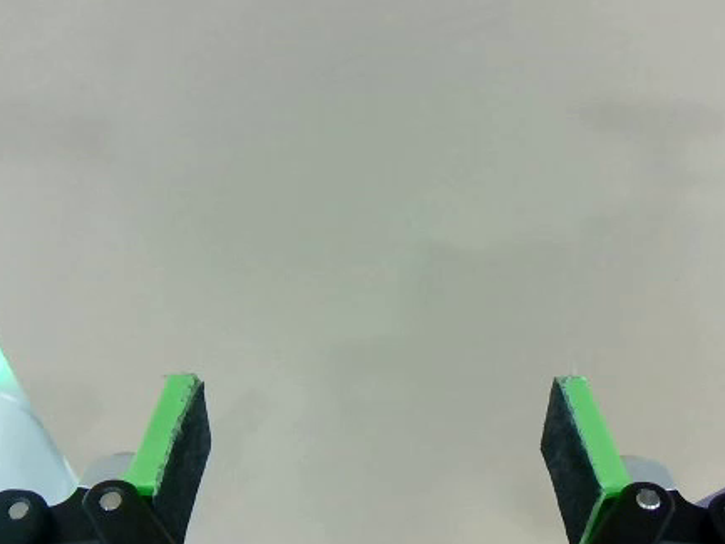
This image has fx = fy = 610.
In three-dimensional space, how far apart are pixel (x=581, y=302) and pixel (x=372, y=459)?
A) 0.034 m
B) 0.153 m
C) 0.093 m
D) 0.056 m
B)

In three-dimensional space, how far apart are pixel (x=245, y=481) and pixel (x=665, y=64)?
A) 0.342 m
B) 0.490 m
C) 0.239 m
A)

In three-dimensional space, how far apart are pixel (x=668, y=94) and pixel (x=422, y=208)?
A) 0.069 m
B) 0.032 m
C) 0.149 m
C)

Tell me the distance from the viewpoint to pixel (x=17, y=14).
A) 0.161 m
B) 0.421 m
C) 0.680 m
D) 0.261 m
D)

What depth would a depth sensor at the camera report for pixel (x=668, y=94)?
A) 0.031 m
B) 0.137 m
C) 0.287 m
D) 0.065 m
C)

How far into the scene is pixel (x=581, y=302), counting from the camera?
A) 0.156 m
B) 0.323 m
B)

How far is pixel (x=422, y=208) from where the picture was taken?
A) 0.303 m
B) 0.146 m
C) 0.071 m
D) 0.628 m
A)

